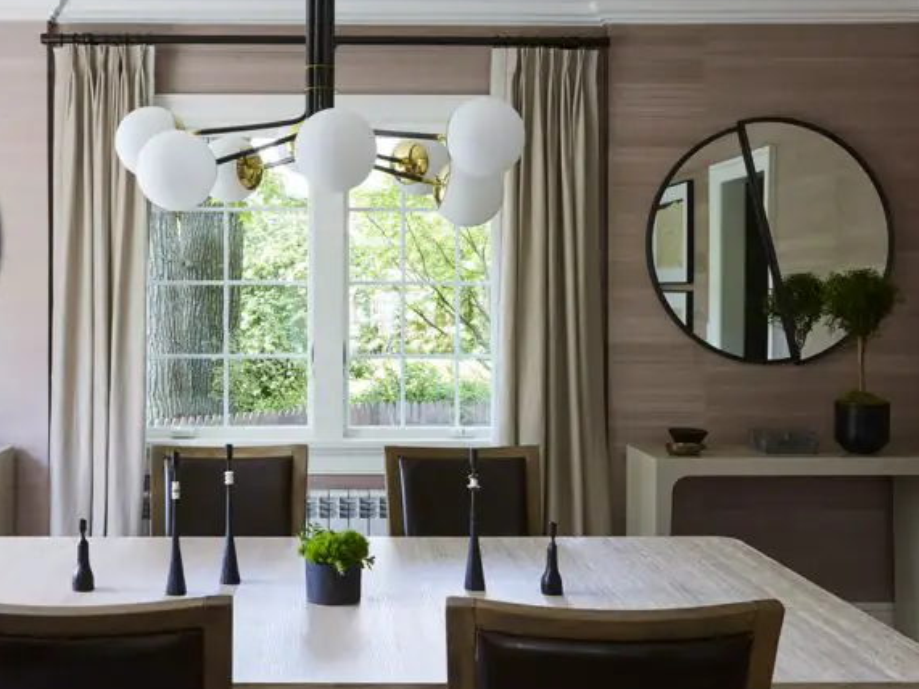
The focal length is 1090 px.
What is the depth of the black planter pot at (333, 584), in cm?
224.6
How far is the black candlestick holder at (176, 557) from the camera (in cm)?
225.4
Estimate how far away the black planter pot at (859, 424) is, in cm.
391.6
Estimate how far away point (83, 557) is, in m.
2.338
